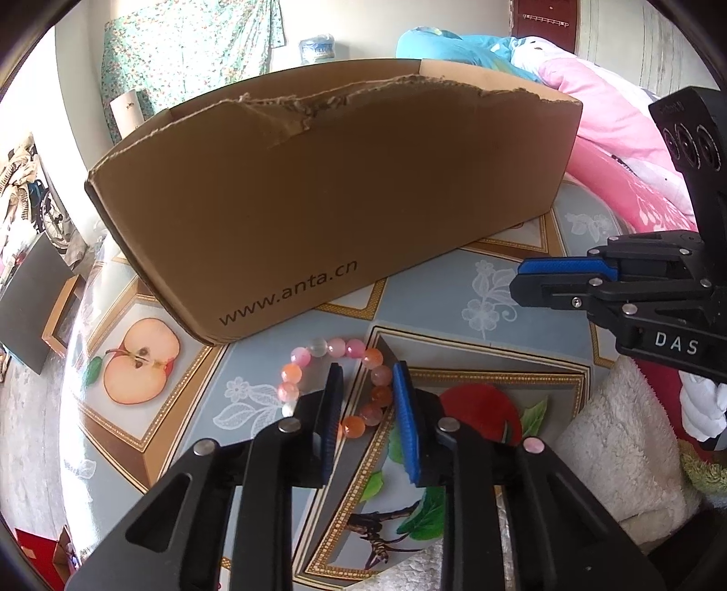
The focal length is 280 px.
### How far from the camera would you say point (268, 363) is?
133 millimetres.

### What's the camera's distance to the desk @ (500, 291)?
155 millimetres.

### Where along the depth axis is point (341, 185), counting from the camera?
102 millimetres.

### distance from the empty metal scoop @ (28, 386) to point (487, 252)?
Not found.

